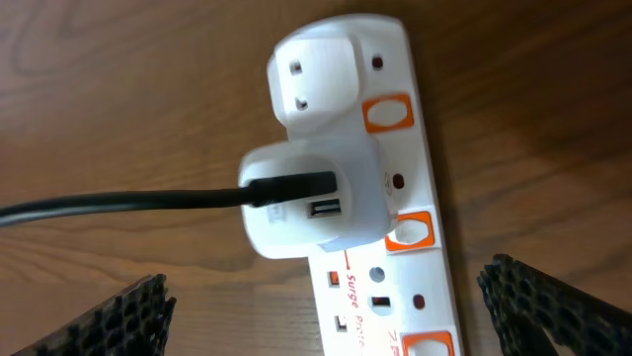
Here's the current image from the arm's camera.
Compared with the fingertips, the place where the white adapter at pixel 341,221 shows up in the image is higher.
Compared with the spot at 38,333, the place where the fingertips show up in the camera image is higher.
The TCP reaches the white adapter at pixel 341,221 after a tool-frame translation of 0.011 m to the right, 0.006 m up and 0.031 m forward.
